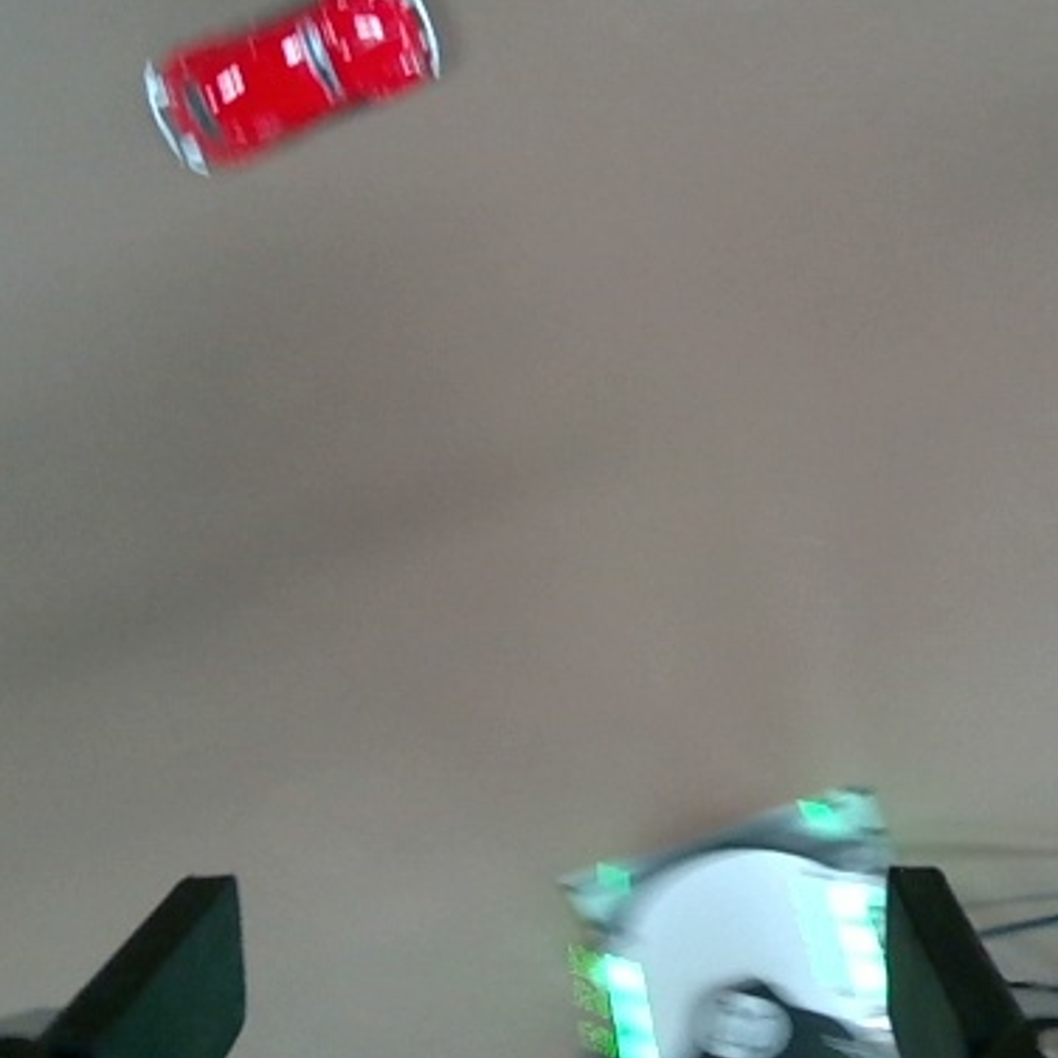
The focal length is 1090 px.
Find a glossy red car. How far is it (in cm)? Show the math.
Pixel: (232, 94)
Edge pixels: (161, 125), (425, 13)
Size in pixels = √((425 - 161)² + (125 - 13)²) = 287 px
True size ≈ 11.7 cm
Distance = focal length · true size / size in pixels = 1090 · 11.7 / 287 = 44.4 cm
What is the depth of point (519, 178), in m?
0.47
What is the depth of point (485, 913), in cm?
68.1
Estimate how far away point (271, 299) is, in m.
0.48
